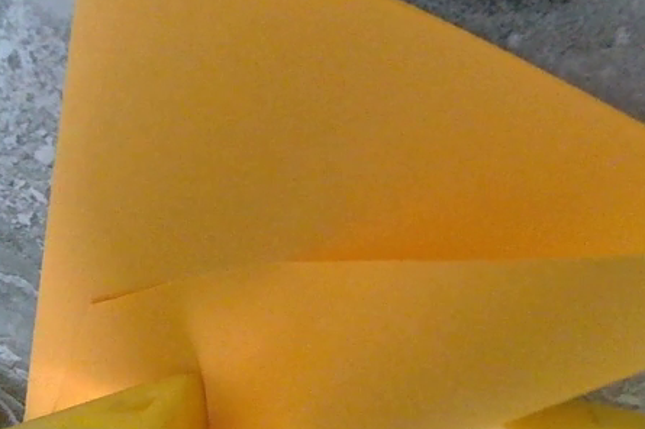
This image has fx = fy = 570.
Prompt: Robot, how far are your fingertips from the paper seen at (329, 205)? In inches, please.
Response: 1.6 inches.

